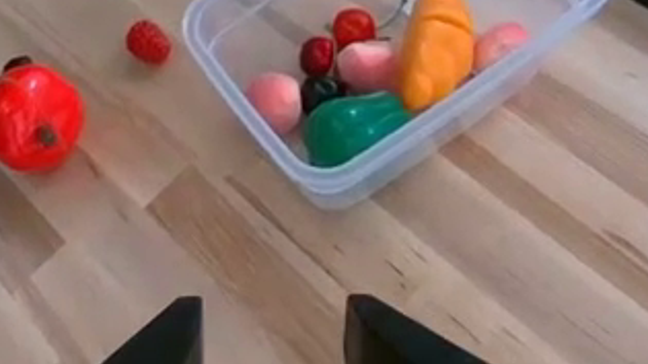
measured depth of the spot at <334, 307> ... 34.8 centimeters
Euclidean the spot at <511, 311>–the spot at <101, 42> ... 29.1 centimeters
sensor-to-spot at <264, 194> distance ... 37.4 centimeters
